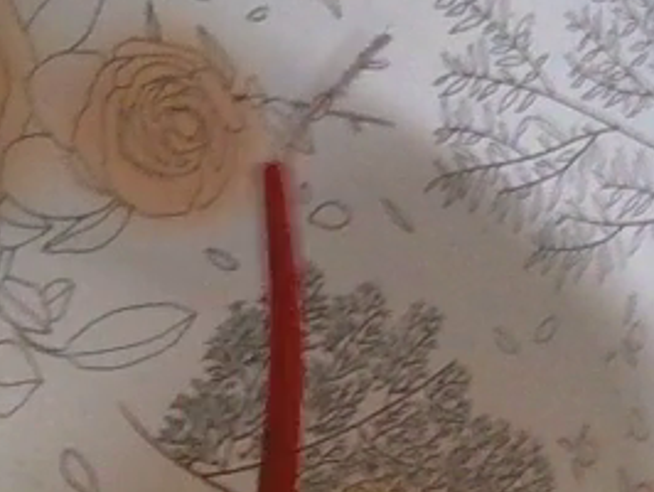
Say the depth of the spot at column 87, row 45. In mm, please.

Close to 133 mm.

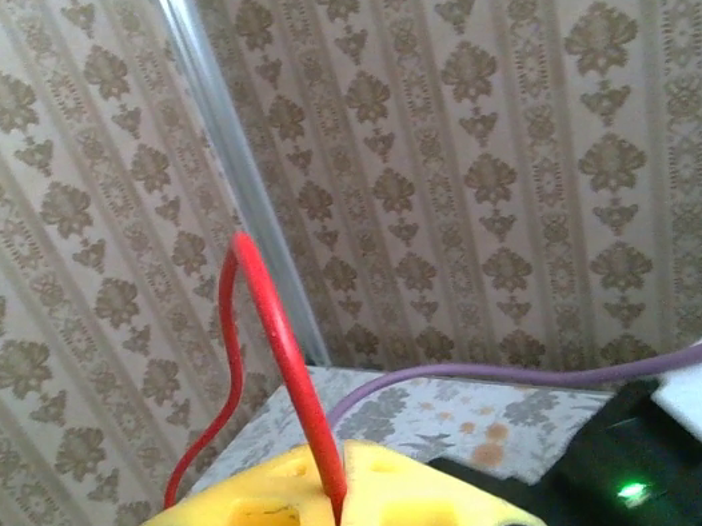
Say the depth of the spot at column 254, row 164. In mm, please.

Close to 850 mm.

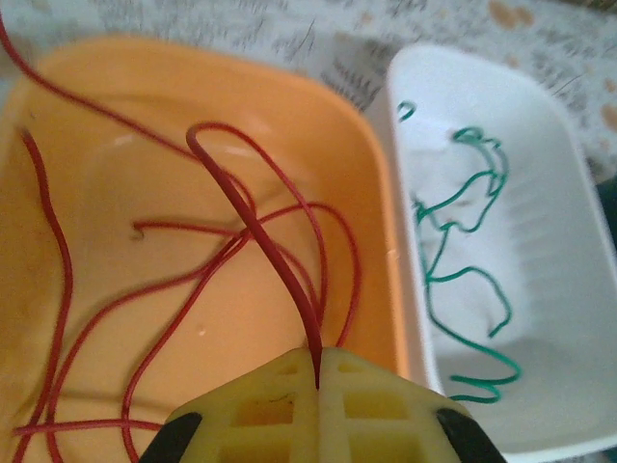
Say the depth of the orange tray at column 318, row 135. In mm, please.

Close to 215 mm.

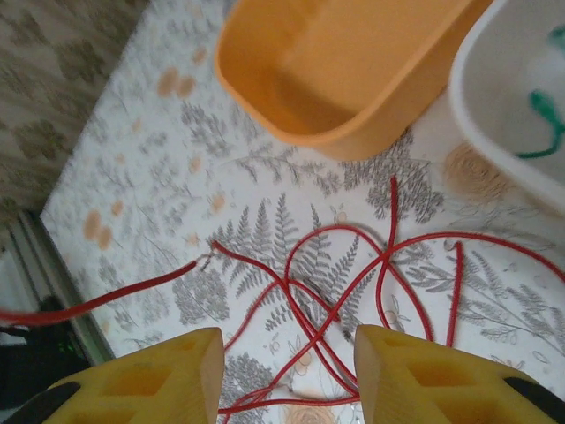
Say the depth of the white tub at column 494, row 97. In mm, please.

Close to 186 mm.

